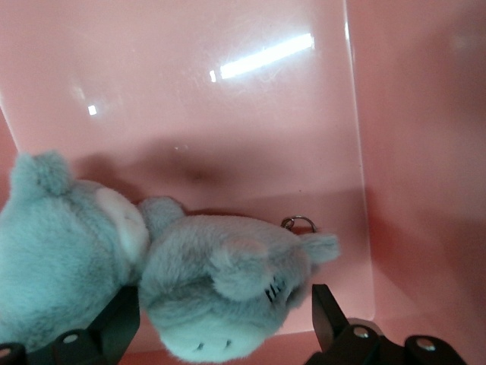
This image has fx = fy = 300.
<question>What vertical offset, in the gripper frame, lies between the pale plush toy at (223, 280) and the gripper's approach axis, in centimeters? Answer in a sentence.</question>
<answer>The gripper's vertical error to the pale plush toy at (223, 280), expressed in its own frame, is 2.2 centimeters up.</answer>
<question>Work out how far the pale plush toy at (223, 280) is from the camera's viewpoint. (in centimeters) Answer in a sentence.</question>
<answer>The pale plush toy at (223, 280) sits 12.6 centimeters from the camera.</answer>
